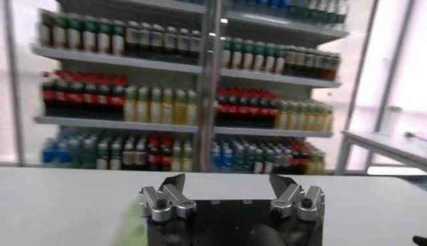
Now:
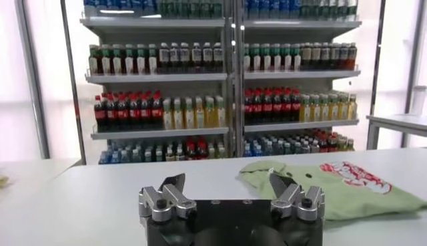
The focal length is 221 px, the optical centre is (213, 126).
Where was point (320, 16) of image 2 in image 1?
[309, 19]
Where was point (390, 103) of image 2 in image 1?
[363, 119]
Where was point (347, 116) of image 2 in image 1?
[322, 128]
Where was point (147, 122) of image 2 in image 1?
[105, 110]
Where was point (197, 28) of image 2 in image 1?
[175, 11]
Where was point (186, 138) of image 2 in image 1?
[149, 133]
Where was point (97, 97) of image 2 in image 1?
[44, 74]
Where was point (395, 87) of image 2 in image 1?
[370, 105]
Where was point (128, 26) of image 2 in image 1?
out of view
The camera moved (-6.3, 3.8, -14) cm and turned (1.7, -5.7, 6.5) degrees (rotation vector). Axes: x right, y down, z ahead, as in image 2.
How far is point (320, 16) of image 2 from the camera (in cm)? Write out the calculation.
Match in image 1: (309, 19)
Lens distortion: small
Without the rotation = (309, 19) rotated by (-1.7, 5.7, -6.5) degrees = (322, 10)
Shift in y = 10 − 16 = -6 px, too small to triangulate
Depth by eye ≈ 157.0 cm
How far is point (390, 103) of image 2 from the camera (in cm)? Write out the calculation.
Match in image 1: (363, 119)
Lens distortion: small
Without the rotation = (363, 119) rotated by (-1.7, 5.7, -6.5) degrees = (396, 106)
Shift in x = 396 − 390 = 6 px, too small to triangulate
Depth by eye ≈ 235.5 cm
